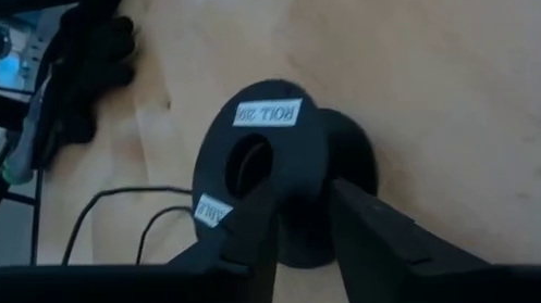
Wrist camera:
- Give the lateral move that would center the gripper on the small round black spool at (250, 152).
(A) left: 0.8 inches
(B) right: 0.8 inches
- A
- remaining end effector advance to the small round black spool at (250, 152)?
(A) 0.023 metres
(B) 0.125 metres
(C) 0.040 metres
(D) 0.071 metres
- A
